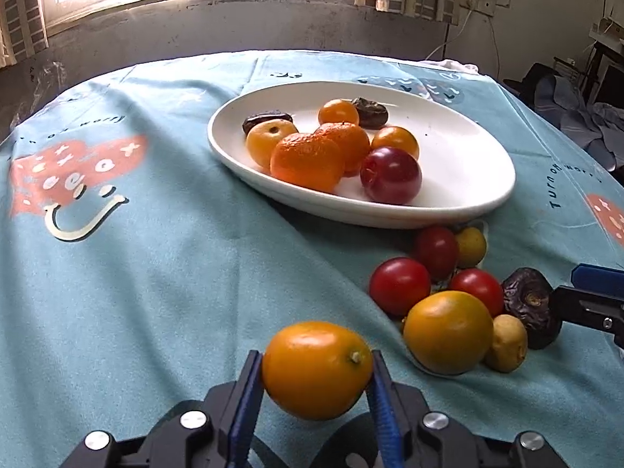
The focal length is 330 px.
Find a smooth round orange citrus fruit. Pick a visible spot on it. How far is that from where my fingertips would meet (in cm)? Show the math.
Where the fingertips would meet: at (313, 360), depth ~ 13.1 cm
Smooth round orange citrus fruit: at (317, 377), depth ~ 9.8 cm
Ahead = object depth - fingertip depth = 9.8 - 13.1 = -3.3 cm
Right of the fingertips ~ 0.1 cm
Down from the fingertips ~ -0.3 cm
Total distance = sqrt(ahead**2 + right**2 + down**2) = sqrt((-3.3)**2 + 0.1**2 + (-0.3)**2) = 3.3 cm
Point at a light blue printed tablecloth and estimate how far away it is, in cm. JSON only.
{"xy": [99, 283], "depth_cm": 16.0}
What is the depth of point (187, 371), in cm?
13.6
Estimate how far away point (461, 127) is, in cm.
29.3
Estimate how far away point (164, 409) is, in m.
0.123
